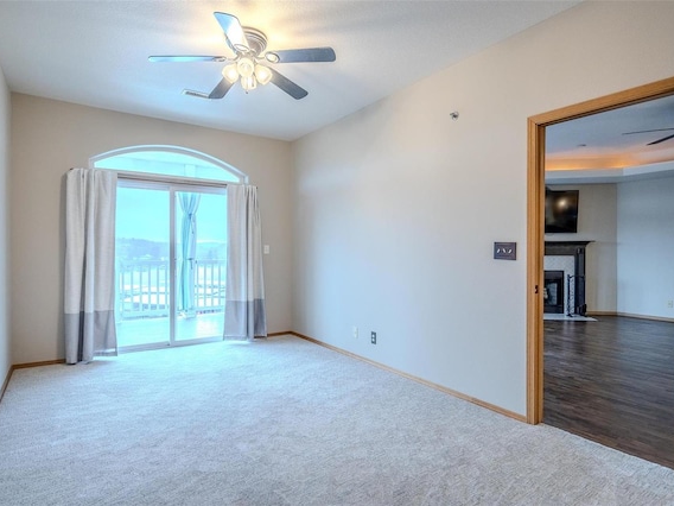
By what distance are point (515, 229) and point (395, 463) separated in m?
1.80

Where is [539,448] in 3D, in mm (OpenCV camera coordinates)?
(1254, 1209, 2436)

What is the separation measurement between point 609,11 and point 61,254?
524cm

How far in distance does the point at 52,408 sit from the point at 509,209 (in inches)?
151

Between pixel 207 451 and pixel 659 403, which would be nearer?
pixel 207 451

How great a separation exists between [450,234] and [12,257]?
433 cm

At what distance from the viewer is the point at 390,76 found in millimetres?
3552

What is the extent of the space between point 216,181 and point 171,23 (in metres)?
2.65

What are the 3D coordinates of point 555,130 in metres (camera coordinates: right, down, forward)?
(2.98, -1.67, 5.34)

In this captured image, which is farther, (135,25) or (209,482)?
(135,25)

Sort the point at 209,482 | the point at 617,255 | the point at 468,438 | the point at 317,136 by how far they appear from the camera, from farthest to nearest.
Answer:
1. the point at 617,255
2. the point at 317,136
3. the point at 468,438
4. the point at 209,482

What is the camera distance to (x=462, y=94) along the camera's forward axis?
328cm

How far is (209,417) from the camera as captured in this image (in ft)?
9.48

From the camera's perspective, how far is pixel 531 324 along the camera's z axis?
9.15 ft

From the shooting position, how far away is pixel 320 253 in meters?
5.15

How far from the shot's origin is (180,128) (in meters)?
4.92

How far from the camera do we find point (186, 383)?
3641 millimetres

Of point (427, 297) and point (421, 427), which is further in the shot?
point (427, 297)

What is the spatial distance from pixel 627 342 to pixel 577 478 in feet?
12.9

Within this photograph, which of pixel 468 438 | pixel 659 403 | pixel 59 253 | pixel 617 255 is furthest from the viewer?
pixel 617 255

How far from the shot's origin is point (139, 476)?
213 cm

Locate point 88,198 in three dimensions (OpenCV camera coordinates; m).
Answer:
(-2.74, -0.60, 4.32)

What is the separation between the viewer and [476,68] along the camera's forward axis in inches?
125
